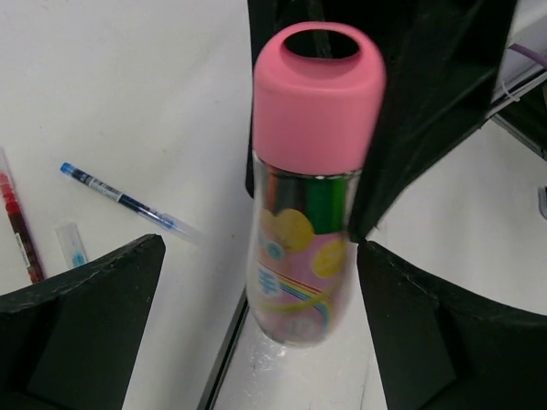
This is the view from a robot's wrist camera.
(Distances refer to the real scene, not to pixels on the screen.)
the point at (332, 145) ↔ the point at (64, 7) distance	17 in
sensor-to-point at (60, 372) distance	3 in
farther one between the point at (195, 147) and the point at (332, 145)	the point at (195, 147)
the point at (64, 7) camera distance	16 in
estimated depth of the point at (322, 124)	4 in
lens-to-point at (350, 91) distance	4 in
